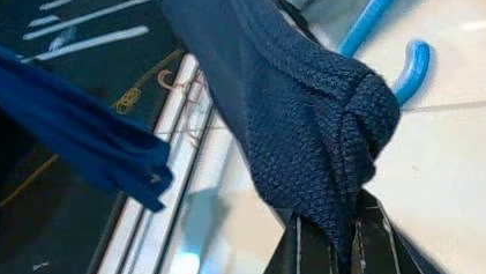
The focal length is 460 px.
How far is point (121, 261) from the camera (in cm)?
119.3
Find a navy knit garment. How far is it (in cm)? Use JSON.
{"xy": [311, 115], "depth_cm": 9.1}
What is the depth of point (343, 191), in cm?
8.4
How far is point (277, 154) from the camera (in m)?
0.091
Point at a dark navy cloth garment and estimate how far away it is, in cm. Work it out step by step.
Position in the image: (113, 152)
Edges: (39, 139), (71, 86)
Size in pixels = √((71 - 39)² + (139 - 86)²) = 62 px
Physical size ≈ 11.5 cm
Depth = focal length · physical size / size in pixels = 460 · 11.5 / 62 = 85.3 cm
